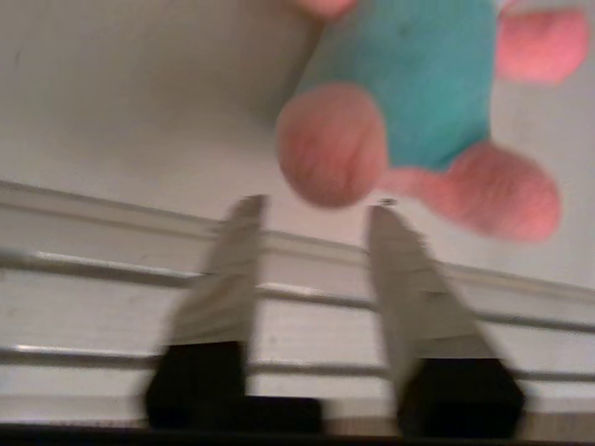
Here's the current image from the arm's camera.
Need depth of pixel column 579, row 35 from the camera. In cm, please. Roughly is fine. In this image, the depth of pixel column 579, row 35 is roughly 20 cm.
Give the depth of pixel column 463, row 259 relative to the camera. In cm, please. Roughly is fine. The depth of pixel column 463, row 259 is 30 cm.
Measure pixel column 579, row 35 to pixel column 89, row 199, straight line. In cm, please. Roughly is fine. Going straight from pixel column 579, row 35 to pixel column 89, row 199 covers 25 cm.
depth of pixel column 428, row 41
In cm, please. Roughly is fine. Judging by eye, pixel column 428, row 41 is 18 cm from the camera.
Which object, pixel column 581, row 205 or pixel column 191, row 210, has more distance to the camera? Of the pair pixel column 581, row 205 and pixel column 191, row 210, the one farther out is pixel column 581, row 205.
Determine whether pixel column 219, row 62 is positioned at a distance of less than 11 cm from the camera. no
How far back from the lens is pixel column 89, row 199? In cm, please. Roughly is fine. Pixel column 89, row 199 sits 20 cm from the camera.
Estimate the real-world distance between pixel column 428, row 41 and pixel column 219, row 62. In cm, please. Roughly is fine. The estimated distance from pixel column 219, row 62 to pixel column 428, row 41 is 11 cm.
